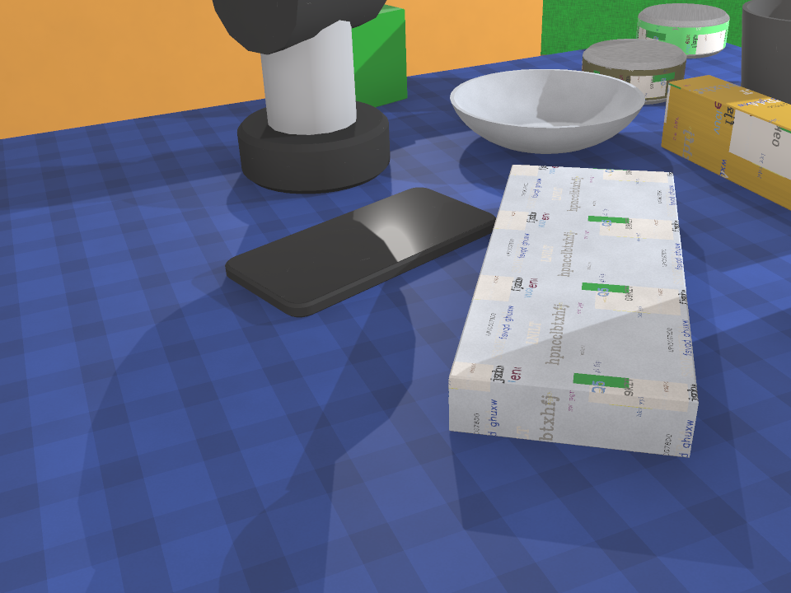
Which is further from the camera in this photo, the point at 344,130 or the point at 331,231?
the point at 344,130

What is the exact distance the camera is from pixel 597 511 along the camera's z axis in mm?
330

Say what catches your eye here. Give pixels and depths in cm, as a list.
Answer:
- box (580, 316): 39.6 cm
- phone (358, 250): 50.4 cm

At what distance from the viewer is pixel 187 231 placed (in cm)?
55.3

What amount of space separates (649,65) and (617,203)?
0.267m

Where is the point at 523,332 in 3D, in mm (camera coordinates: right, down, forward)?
(55, 15, 386)

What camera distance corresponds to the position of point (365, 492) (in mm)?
343

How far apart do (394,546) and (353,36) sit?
493 mm

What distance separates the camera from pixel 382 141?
610mm

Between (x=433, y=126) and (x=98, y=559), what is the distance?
471 millimetres

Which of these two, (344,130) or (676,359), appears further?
(344,130)

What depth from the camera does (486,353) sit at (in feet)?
1.223

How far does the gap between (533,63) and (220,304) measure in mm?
497

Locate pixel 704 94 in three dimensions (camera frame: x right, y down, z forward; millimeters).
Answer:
(207, -136, 598)

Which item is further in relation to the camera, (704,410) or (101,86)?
(101,86)

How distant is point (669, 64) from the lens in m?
0.720

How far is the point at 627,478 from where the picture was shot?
1.132ft

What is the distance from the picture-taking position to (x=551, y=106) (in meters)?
0.709
